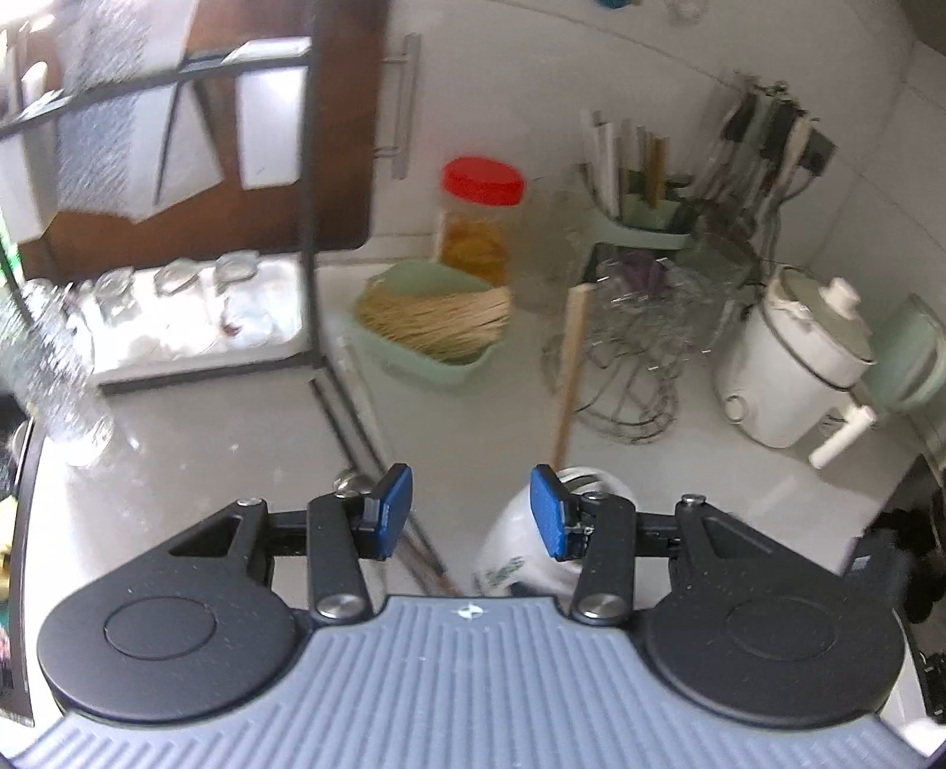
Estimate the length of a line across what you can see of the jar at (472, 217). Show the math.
Physical size ≈ 7.8 cm
Edge pixels: (441, 212), (510, 225)
Size in the image = √((510 - 441)² + (225 - 212)²) = 70 px
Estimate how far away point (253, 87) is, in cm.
22.8
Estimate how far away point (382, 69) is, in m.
0.349
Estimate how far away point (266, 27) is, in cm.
27.3
